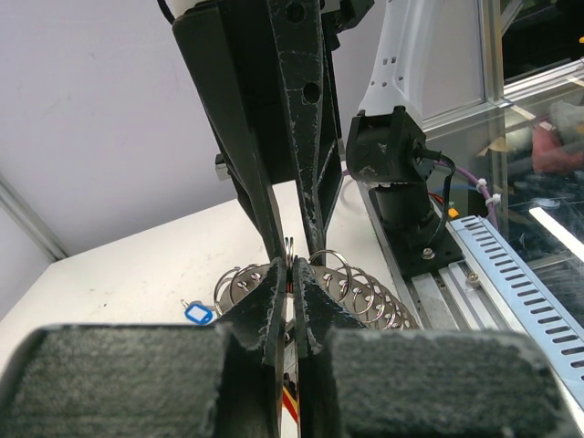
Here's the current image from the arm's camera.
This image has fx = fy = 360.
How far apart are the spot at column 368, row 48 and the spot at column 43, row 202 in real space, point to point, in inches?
29.9 inches

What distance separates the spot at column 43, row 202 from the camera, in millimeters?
That's 792 millimeters.

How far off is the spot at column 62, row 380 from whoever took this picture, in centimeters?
It's about 3.1 centimeters away.

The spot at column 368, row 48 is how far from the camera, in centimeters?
Approximately 64.3 centimeters.

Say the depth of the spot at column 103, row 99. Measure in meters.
The spot at column 103, row 99 sits about 0.673 meters away.

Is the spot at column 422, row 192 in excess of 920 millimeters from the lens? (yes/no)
no

